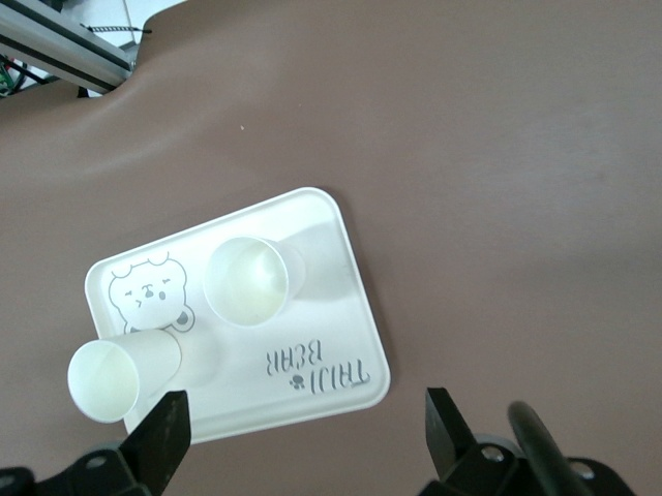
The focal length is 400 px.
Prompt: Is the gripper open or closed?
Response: Open

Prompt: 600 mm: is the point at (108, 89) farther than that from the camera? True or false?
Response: False

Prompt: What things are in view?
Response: White tray, two white cups, brown surface, metal frame, cables, black gripper fingers

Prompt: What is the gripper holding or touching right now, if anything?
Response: Nothing that can be seen

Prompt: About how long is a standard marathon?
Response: About 42.2 kilometres

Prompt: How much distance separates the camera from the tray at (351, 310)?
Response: 393 mm

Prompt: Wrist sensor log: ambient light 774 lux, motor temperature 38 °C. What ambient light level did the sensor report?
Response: The sensor reported an ambient light level of 774 lux.

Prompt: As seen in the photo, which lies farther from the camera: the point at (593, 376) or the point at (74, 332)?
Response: The point at (74, 332)

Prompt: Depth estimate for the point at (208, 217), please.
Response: 425 mm

